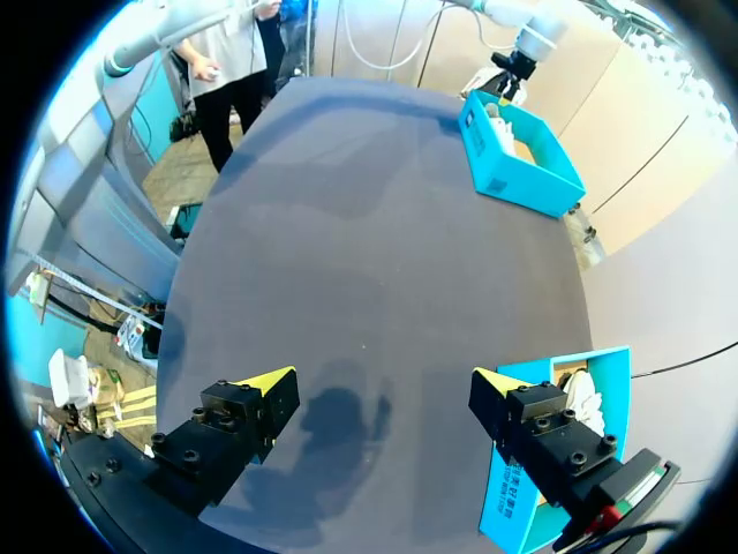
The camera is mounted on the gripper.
How much further away from here is the spot at pixel (497, 351) than the spot at pixel (397, 409) in mm?
=> 59
Tell me the distance between the camera and the spot at pixel (332, 125). Measure in mm.
=> 563
Looking at this photo, what's the depth of the spot at pixel (359, 284) in mm?
=> 413
How much distance lies between the spot at pixel (434, 470) and the spot at pixel (507, 315), point to point in mm?
=> 323
How far into the scene is the spot at pixel (434, 470), counting from the camera in mm?
=> 316
